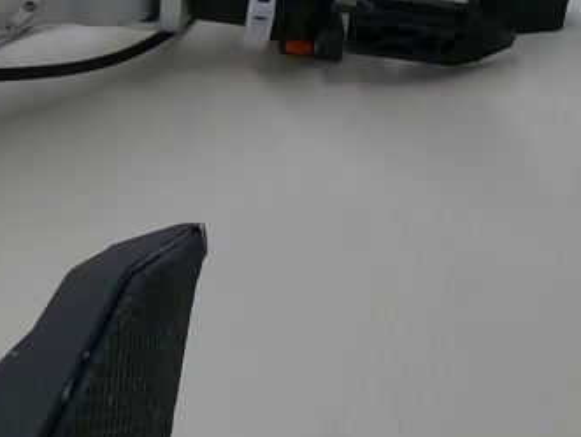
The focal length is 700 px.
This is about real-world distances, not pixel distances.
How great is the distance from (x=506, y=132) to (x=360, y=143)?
0.060 meters

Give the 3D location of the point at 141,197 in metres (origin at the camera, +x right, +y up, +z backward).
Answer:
(-0.055, 0.008, -0.266)

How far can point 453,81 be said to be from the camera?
0.972 feet

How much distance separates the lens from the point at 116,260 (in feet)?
0.284

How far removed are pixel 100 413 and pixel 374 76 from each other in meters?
0.253

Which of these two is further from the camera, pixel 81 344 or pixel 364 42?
pixel 364 42

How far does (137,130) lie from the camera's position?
29.0 centimetres

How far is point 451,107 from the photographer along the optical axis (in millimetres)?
285

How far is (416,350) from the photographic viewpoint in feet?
0.696

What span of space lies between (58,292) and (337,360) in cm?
14.3

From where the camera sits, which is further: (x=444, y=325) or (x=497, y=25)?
(x=497, y=25)

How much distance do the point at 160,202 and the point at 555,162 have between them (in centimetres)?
15.2

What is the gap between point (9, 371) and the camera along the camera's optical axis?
0.068m

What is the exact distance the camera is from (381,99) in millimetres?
291

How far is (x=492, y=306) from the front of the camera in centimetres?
22.0

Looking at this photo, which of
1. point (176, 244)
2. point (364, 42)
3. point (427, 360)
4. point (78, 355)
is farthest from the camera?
point (364, 42)

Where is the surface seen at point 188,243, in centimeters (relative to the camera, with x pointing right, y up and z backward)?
(-1.4, -0.3, -9.8)

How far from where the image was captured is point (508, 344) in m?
0.210

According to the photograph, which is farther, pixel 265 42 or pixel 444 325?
pixel 265 42

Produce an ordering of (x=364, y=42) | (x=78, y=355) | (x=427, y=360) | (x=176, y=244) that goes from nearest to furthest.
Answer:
(x=78, y=355) < (x=176, y=244) < (x=427, y=360) < (x=364, y=42)

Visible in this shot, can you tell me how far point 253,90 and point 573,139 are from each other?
135 mm

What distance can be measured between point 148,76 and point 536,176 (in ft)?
0.565

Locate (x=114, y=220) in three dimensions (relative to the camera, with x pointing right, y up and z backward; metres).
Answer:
(-0.063, 0.000, -0.260)
